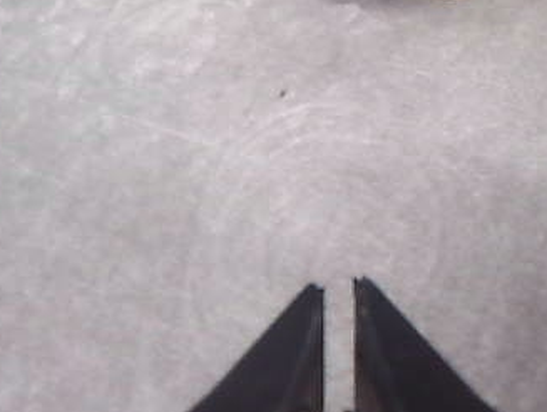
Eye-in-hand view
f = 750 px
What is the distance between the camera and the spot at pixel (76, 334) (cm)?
27.9cm
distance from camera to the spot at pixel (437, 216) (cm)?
25.7cm
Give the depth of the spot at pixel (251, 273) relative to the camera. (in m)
0.269m
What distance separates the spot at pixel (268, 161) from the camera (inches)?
11.3in
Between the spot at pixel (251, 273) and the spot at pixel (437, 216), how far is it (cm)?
6.7cm
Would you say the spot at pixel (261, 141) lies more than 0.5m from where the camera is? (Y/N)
N
